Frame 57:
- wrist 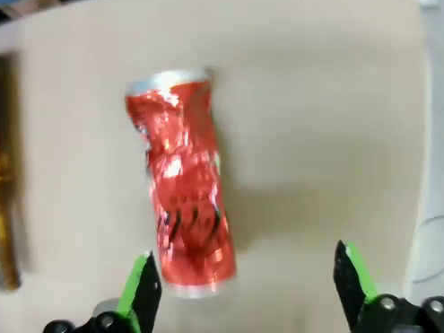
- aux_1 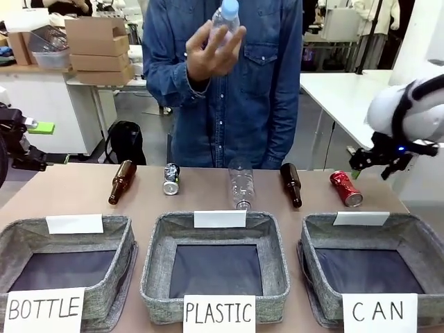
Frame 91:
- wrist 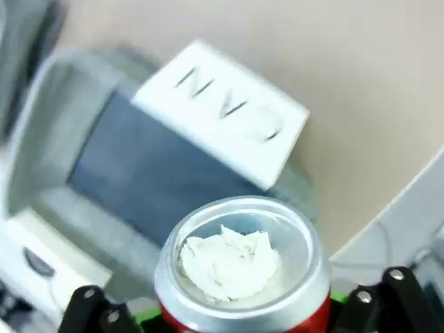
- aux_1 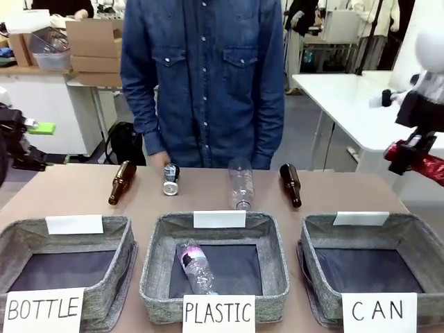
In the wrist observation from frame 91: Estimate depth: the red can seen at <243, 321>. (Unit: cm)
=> Judging by eye, the red can seen at <243, 321> is 8.8 centimetres from the camera.
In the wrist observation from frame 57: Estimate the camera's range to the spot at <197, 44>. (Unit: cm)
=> The spot at <197, 44> lies at roughly 21.0 centimetres from the camera.
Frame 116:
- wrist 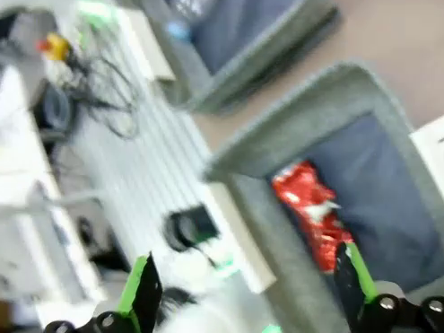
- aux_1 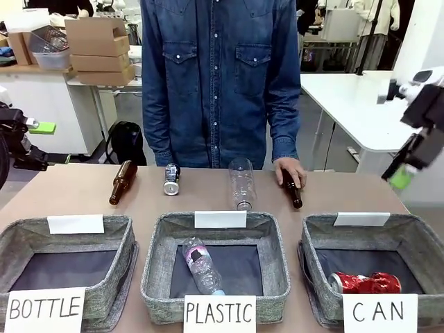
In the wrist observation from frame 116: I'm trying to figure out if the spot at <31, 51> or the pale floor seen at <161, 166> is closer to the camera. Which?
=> Comparing the spot at <31, 51> and the pale floor seen at <161, 166>, the smaller distance from the camera belongs to the pale floor seen at <161, 166>.
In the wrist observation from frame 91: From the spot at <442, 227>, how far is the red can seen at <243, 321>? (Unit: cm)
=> The estimated distance from the red can seen at <243, 321> to the spot at <442, 227> is 152.8 centimetres.
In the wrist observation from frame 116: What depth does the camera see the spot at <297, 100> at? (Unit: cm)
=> From the lens, the spot at <297, 100> is about 31.8 centimetres away.
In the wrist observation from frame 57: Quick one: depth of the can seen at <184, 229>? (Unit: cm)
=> The distance between the lens and the can seen at <184, 229> is 18.7 centimetres.
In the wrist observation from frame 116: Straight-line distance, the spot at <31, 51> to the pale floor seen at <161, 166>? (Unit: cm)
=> distance from the spot at <31, 51> to the pale floor seen at <161, 166> is roughly 221.5 centimetres
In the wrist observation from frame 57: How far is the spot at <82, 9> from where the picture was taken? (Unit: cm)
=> From where the picture was taken, the spot at <82, 9> is about 21.2 centimetres away.
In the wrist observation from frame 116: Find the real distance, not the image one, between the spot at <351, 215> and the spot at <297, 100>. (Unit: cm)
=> A straight line from the spot at <351, 215> to the spot at <297, 100> would be 15.8 centimetres long.
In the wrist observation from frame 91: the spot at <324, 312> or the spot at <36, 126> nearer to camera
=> When the spot at <324, 312> and the spot at <36, 126> are compared by distance to the camera, the closer is the spot at <324, 312>.
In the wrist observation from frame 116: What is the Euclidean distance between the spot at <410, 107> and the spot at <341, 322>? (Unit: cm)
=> The distance of the spot at <410, 107> from the spot at <341, 322> is about 28.2 centimetres.
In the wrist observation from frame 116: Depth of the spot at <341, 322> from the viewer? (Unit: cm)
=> The camera is separated from the spot at <341, 322> by 37.3 centimetres.
